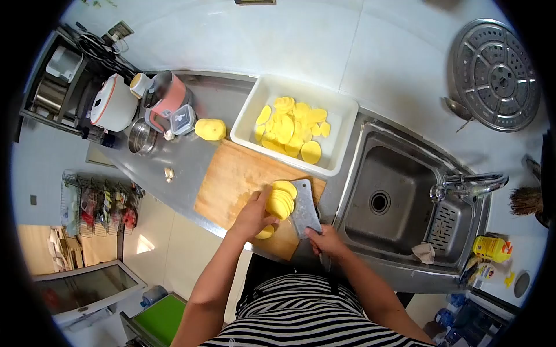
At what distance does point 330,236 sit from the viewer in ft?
1.401

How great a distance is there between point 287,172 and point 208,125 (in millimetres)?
291

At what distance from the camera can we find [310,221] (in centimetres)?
46.9

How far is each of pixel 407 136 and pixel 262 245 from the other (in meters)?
0.590

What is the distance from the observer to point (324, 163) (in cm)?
52.5

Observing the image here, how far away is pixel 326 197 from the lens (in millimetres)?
517

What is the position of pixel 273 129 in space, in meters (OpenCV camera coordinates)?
(-0.031, -0.142, 0.541)

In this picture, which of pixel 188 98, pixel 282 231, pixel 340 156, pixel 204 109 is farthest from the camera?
pixel 204 109

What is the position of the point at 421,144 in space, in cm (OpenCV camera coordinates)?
(48.1, -10.8, 48.0)

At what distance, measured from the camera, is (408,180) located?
673 mm

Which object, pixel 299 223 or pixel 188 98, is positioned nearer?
pixel 299 223

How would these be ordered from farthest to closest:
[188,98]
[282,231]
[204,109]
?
[204,109] > [188,98] > [282,231]

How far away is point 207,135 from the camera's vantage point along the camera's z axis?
0.509 metres

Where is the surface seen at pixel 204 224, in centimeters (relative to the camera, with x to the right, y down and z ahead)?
(-26.2, 16.7, 53.9)

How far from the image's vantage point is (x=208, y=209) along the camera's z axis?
1.733ft

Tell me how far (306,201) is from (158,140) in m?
0.647

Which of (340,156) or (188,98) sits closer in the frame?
(340,156)

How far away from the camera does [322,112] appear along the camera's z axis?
0.542 m

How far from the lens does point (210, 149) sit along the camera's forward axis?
0.607m

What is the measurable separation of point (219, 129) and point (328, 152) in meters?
0.342

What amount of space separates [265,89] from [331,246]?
1.658 ft

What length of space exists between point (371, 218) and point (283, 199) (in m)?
0.456
